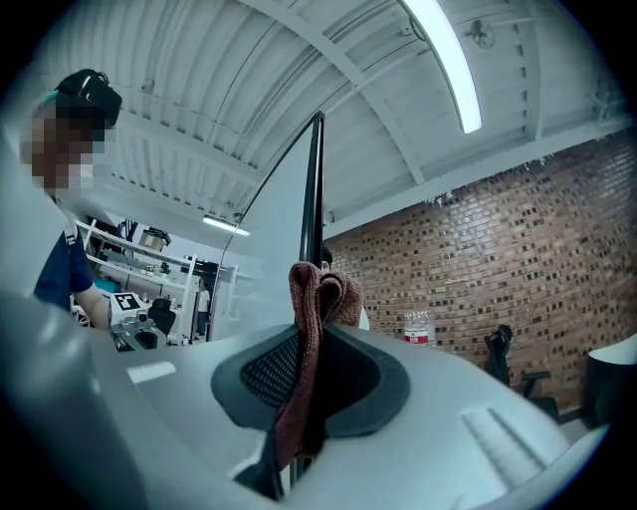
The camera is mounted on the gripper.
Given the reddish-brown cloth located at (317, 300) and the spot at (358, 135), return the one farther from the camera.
spot at (358, 135)
